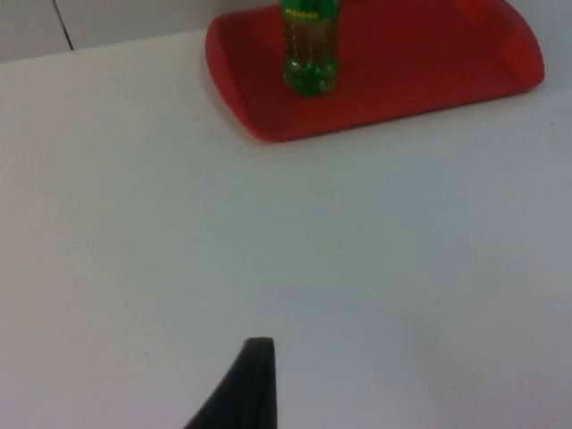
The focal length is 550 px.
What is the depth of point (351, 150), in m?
0.574
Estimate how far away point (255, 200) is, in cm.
53.2
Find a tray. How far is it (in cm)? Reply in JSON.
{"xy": [401, 84], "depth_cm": 63.6}
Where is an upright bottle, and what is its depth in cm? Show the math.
Pixel: (310, 54)
Edge pixels: (283, 48), (336, 48)
Apparent size = 336 - 283 = 53 px
Physical size ~ 5.7 cm
Depth = focal length * physical size / apparent size = 550 * 5.7 / 53 = 59.2 cm
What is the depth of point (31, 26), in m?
0.659
